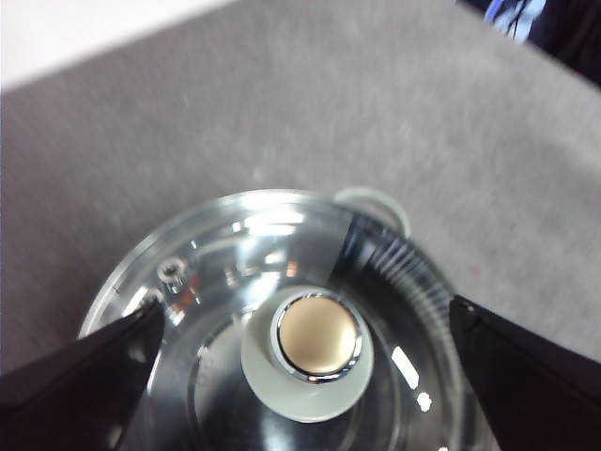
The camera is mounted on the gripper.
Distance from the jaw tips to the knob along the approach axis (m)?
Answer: 0.063 m
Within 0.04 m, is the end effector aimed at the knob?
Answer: no
